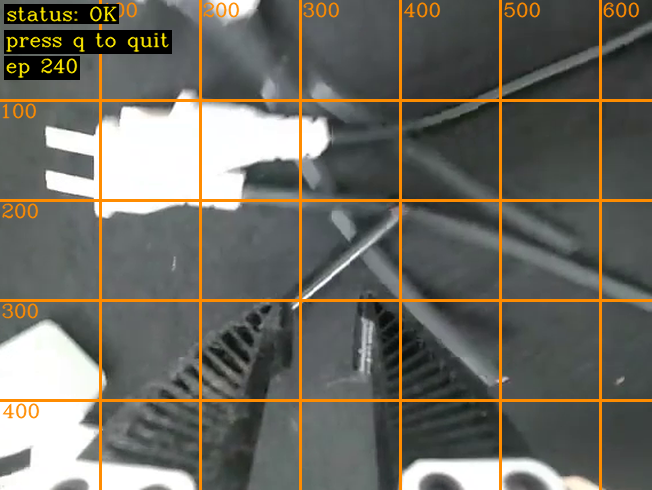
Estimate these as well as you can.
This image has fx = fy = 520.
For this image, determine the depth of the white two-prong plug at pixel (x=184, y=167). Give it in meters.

0.138m

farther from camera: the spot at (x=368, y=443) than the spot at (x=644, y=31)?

Yes

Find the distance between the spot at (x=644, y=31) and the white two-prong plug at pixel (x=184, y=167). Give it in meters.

0.117m

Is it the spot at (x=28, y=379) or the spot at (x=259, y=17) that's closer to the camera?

The spot at (x=259, y=17)

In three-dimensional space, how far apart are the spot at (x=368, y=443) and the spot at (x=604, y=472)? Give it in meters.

0.083m

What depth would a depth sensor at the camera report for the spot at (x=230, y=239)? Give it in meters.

0.154m

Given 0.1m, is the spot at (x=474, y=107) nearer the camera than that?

No

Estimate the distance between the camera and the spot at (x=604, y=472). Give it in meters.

0.183m

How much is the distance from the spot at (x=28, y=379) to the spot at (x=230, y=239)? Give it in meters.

0.077m

